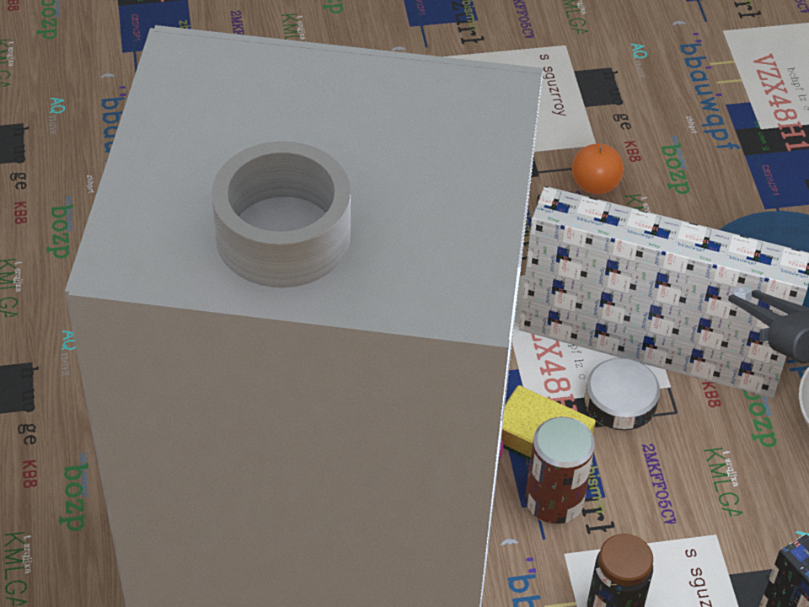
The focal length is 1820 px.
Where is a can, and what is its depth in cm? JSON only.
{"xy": [622, 394], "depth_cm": 209.6}
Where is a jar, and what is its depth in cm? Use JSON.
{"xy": [621, 572], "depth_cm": 185.8}
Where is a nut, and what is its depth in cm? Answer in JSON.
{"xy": [742, 292], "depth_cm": 191.1}
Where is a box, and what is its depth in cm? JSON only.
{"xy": [656, 289], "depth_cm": 206.0}
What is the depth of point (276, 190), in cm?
134.5
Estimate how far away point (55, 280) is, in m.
2.227
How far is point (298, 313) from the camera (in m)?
1.283
